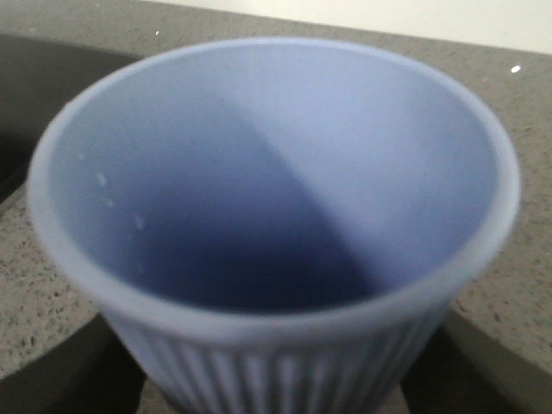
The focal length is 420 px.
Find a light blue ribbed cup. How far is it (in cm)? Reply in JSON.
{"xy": [274, 210], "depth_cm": 13.3}
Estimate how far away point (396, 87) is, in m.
0.10
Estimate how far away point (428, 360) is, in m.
0.09
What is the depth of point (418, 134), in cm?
10.0
